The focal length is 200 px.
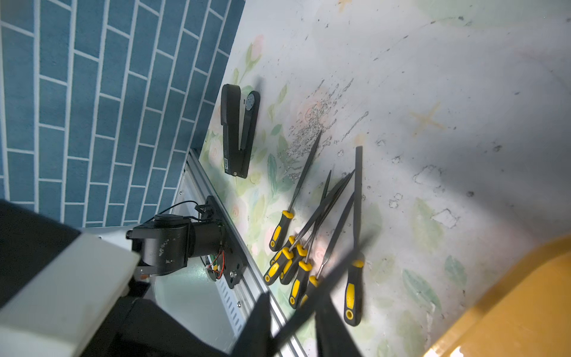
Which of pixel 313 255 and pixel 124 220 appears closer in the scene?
pixel 313 255

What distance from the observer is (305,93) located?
0.292 m

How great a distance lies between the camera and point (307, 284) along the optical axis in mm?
256

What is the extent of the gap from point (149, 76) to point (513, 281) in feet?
2.148

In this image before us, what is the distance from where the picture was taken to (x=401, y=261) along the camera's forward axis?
19.0cm

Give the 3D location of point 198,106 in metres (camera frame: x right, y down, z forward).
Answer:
(-0.249, -0.204, 0.558)

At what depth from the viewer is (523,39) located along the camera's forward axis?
0.145m

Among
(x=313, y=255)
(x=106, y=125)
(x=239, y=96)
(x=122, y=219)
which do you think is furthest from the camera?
(x=122, y=219)

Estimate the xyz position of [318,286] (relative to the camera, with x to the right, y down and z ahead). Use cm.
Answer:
(3.7, 11.4, 24.3)

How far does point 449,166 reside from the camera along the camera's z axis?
17.0 centimetres

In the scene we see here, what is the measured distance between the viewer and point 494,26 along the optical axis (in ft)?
0.513

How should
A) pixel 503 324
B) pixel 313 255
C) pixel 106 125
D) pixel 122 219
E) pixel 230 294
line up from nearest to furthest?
pixel 503 324
pixel 313 255
pixel 230 294
pixel 106 125
pixel 122 219

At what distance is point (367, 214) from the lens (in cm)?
21.6

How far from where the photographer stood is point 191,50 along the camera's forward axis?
0.486 meters

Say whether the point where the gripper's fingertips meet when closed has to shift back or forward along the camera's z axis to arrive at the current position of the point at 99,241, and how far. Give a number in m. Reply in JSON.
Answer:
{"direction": "back", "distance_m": 0.020}

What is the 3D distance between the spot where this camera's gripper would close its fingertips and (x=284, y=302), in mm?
227

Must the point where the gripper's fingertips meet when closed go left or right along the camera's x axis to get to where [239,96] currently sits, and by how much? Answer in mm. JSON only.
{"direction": "left", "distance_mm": 84}

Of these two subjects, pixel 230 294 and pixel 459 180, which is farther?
pixel 230 294

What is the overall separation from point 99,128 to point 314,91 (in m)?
0.514

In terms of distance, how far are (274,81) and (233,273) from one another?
326 mm

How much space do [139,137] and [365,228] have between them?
1.917 ft

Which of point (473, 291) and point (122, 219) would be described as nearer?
point (473, 291)

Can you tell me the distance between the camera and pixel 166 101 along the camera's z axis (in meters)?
0.512

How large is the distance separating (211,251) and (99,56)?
1.426 ft

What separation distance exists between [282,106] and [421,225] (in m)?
0.246

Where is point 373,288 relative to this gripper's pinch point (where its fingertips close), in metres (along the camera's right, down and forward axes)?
(0.087, 0.049, 0.111)

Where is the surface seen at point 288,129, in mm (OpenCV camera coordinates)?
(0, -80, 312)
